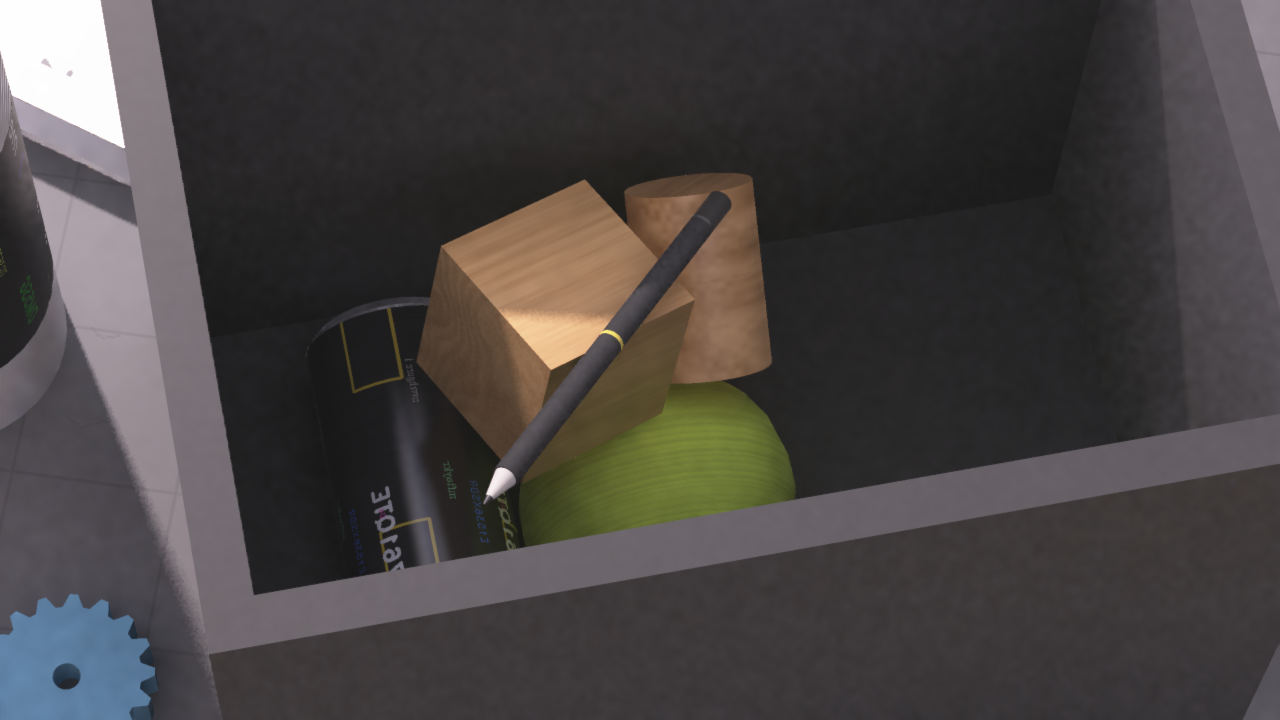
The point at column 853, row 494 has a depth from the camera of 103 cm.
The cube at column 544, row 322 appears at a camera distance of 113 cm.
The pen at column 607, row 345 lies at roughly 112 cm from the camera.
Seen from the camera, the point at column 537, row 538 lies at a depth of 120 cm.
Measured from the camera, the cylinder at column 711, row 273 is 117 cm away.
